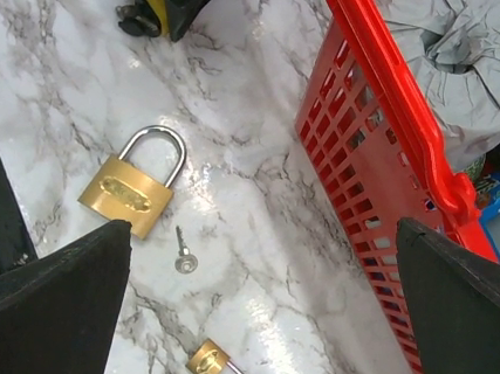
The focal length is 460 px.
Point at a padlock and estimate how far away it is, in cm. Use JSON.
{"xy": [120, 193], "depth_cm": 40.2}
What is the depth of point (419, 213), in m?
0.280
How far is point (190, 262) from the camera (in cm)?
41.8
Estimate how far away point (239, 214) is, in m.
0.439
